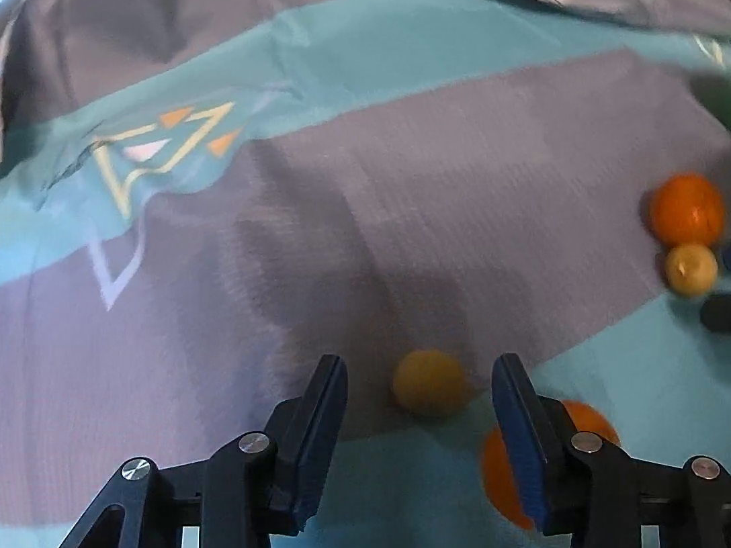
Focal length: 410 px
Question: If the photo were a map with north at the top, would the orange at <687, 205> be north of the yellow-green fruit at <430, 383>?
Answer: yes

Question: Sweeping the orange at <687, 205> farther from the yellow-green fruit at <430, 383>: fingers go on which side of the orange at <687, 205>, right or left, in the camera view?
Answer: left

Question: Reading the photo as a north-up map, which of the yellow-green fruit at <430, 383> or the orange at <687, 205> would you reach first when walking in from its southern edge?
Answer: the yellow-green fruit

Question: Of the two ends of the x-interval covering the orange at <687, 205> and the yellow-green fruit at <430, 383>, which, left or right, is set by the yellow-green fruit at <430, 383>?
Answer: left

